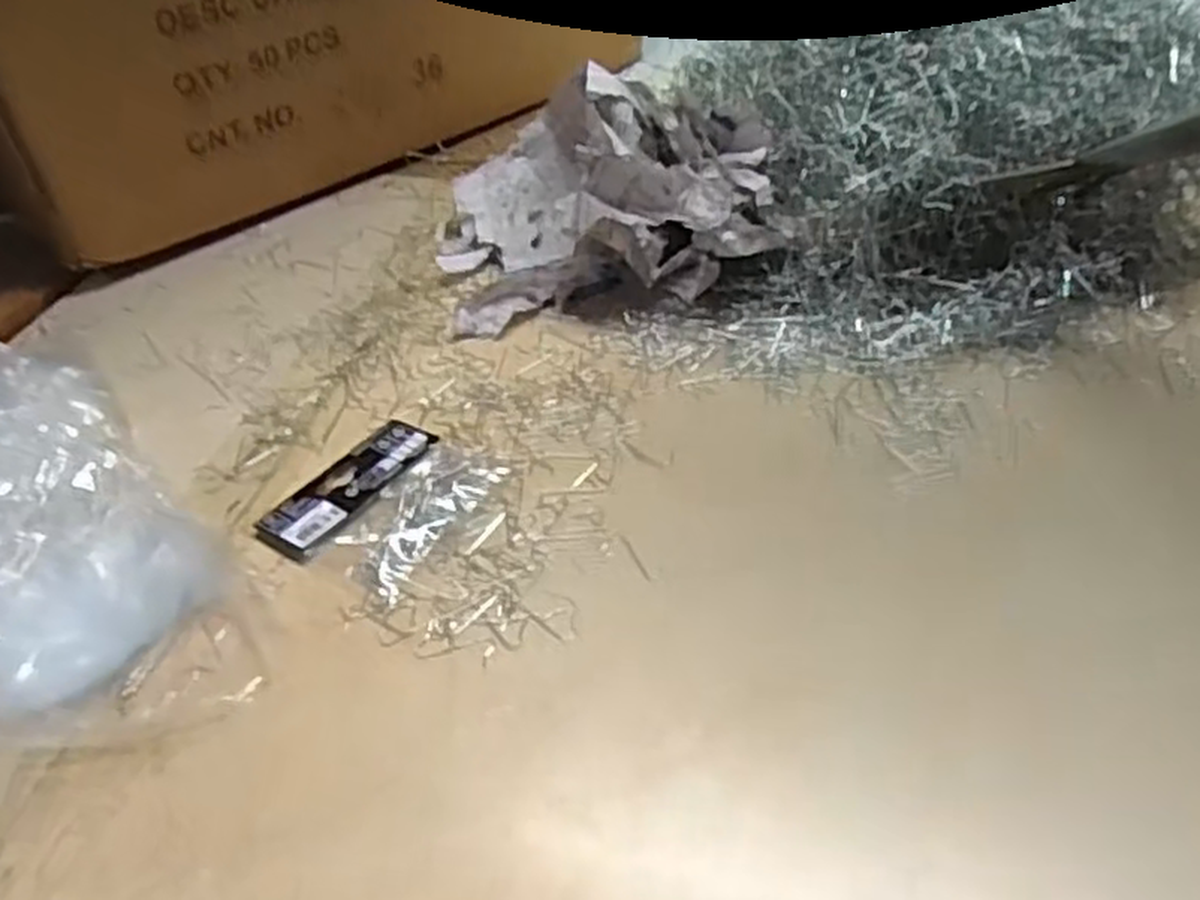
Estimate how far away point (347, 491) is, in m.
0.512
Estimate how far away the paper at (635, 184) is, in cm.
62.7
